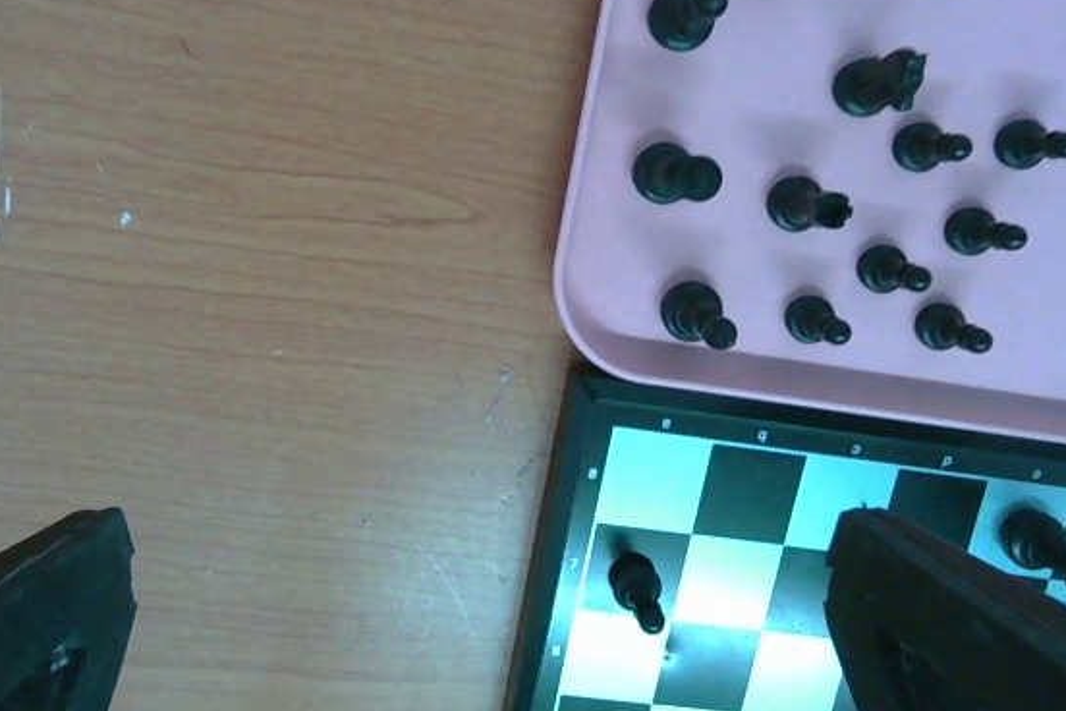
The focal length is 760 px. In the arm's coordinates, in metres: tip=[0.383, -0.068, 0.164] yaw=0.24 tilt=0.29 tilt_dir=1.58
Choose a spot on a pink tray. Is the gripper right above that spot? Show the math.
Pink tray: pixel (1009, 33)
Where the gripper would land: (450, 319)
Gap right in the picture ≈ 0.175 m
Gap up in the picture ≈ 0.089 m
Picture right, in the arm's axes = (cos(yaw), sin(yaw)) = (cos(0.24), sin(0.24)) = (0.971, 0.238)
Picture up, in the arm's axes = (-sin(yaw), cos(yaw)) = (-0.238, 0.971)
Move = gap right × picture right + gap up × picture up = 0.175 × (0.971, 0.238) + 0.089 × (-0.238, 0.971) = (0.149, 0.128) m
New position = tip + move = (0.383, -0.068) + (0.149, 0.128) = (0.532, 0.060) m
Length of the move = √(0.149² + 0.128²) = 0.196 m
Lined up (within 0.02 m)? 0.196 ≥ 0.02, so no
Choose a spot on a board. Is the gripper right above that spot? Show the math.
Board: pixel (725, 487)
Where the gripper would land: (450, 319)
Gap right in the picture ≈ 0.088 m
Gap up in the picture ≈ -0.054 m
Picture right, in the arm's axes = (cos(yaw), sin(yaw)) = (cos(0.24), sin(0.24)) = (0.971, 0.238)
Picture up, in the arm's axes = (-sin(yaw), cos(yaw)) = (-0.238, 0.971)
Move = gap right × picture right + gap up × picture up = 0.088 × (0.971, 0.238) + (-0.054) × (-0.238, 0.971) = (0.098, -0.031) m
New position = tip + move = (0.383, -0.068) + (0.098, -0.031) = (0.481, -0.099) m
Length of the move = √(0.098² + (-0.031)²) = 0.103 m
Lined up (within 0.02 m)? 0.103 ≥ 0.02, so no
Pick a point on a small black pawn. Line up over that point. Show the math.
Small black pawn: pixel (682, 14)
Where the gripper would land: (450, 319)
Gap right in the picture ≈ 0.067 m
Gap up in the picture ≈ 0.091 m
Picture right, in the arm's axes = (cos(yaw), sin(yaw)) = (cos(0.24), sin(0.24)) = (0.971, 0.238)
Picture up, in the arm's axes = (-sin(yaw), cos(yaw)) = (-0.238, 0.971)
Move = gap right × picture right + gap up × picture up = 0.067 × (0.971, 0.238) + 0.091 × (-0.238, 0.971) = (0.043, 0.104) m
New position = tip + move = (0.383, -0.068) + (0.043, 0.104) = (0.426, 0.036) m
Length of the move = √(0.043² + 0.104²) = 0.113 m
Already lined up (within 0.02 m)? 0.113 ≥ 0.02, so no
